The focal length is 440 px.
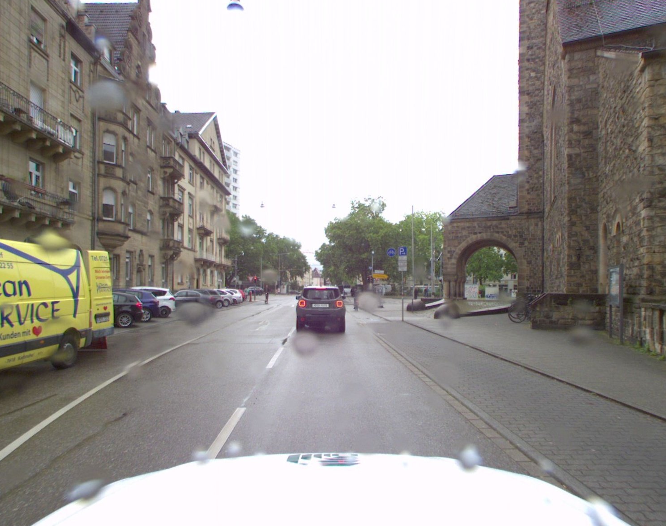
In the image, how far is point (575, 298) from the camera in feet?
48.9

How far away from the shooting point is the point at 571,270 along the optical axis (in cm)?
1702

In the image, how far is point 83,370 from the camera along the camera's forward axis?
806cm

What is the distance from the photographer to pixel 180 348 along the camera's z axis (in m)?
10.9

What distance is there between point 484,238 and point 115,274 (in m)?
27.0

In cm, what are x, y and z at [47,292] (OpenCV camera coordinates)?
(-536, 56, 792)

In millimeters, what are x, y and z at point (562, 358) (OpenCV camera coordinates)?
(4657, 1948, 8993)

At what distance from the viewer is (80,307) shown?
29.6ft

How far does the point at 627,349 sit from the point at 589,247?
7.94 metres

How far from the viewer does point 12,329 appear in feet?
22.6

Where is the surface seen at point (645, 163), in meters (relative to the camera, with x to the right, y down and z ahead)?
(7.36, -2.29, 10.82)

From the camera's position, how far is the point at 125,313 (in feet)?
54.9

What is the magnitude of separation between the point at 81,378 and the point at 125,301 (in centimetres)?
1036

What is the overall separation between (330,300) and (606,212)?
9918 mm

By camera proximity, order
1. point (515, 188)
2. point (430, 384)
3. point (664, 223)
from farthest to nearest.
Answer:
point (515, 188) → point (664, 223) → point (430, 384)

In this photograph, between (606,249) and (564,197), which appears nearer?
(606,249)

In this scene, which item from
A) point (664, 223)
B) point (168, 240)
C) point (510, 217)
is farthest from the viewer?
point (168, 240)

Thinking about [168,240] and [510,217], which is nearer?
[510,217]

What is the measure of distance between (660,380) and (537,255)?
89.6 feet

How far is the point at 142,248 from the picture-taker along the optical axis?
3400cm

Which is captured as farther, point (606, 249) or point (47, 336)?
point (606, 249)

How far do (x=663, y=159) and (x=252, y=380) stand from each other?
34.7ft

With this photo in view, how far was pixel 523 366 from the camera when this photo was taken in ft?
27.5
